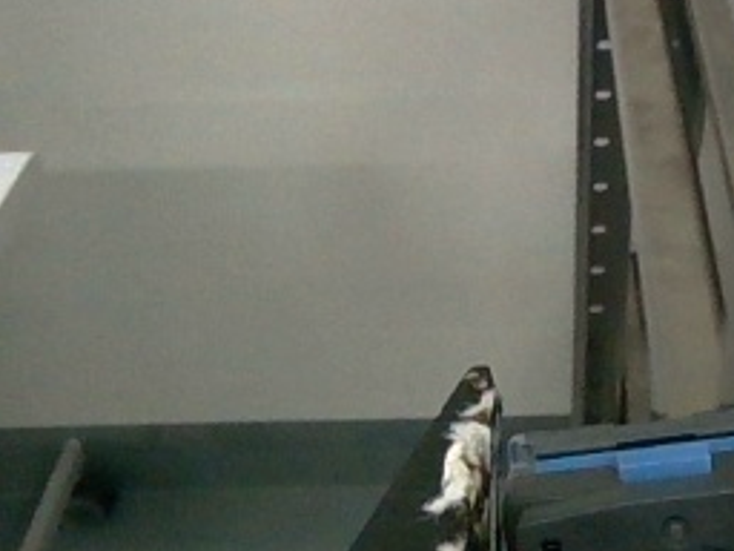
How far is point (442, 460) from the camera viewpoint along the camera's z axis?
0.081m

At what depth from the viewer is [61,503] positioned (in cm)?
145.2

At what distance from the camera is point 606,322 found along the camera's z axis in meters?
1.060

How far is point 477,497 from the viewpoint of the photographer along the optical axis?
3.06 inches

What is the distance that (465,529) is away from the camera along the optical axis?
76mm

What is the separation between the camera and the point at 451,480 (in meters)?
0.079

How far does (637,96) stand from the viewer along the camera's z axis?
66.5 cm

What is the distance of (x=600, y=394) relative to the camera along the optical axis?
3.654 feet

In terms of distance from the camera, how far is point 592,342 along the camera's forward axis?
107.7 centimetres
